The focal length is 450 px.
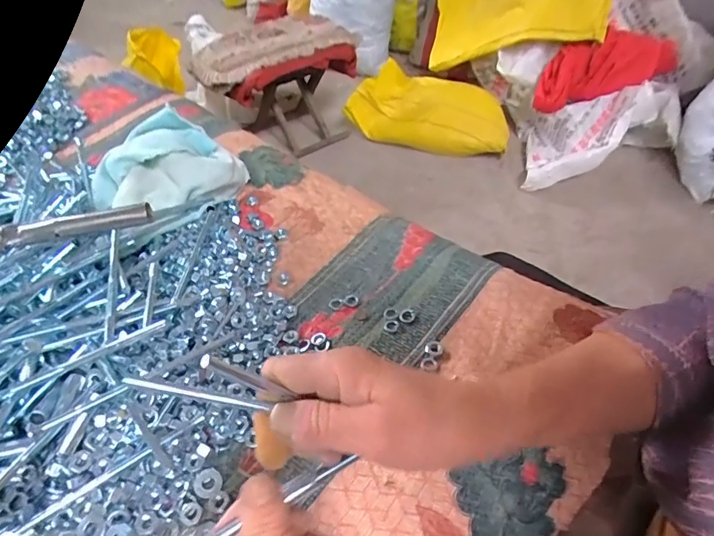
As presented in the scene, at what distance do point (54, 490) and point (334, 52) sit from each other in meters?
1.212

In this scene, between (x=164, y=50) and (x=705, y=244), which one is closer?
(x=705, y=244)

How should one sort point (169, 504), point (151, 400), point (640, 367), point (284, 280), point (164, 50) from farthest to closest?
point (164, 50)
point (284, 280)
point (151, 400)
point (169, 504)
point (640, 367)

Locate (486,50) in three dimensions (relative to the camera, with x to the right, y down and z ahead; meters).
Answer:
(0.466, -0.783, 1.622)

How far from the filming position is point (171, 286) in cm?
41.3

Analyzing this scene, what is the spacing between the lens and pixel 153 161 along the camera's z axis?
0.454 m

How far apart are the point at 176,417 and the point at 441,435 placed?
210mm

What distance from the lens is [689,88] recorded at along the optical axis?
1.805 m

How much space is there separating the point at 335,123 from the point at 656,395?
62.24 inches

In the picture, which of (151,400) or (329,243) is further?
(329,243)

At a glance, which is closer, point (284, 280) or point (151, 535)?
point (151, 535)

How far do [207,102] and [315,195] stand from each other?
114.5cm

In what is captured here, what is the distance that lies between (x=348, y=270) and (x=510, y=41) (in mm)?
1470

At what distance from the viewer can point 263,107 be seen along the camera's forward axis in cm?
141.5

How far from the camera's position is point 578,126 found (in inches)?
60.36

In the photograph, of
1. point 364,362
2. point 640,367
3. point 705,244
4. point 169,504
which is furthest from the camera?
point 705,244

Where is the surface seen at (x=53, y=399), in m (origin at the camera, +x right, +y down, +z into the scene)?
(-0.227, 0.098, 0.336)

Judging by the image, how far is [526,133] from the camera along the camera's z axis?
59.60 inches

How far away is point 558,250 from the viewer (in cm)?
123.5

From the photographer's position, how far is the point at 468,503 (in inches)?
11.59

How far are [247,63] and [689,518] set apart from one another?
127.3cm

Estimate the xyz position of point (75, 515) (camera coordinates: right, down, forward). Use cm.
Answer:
(-18.1, 15.9, 28.9)

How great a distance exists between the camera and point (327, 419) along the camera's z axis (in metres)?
0.220
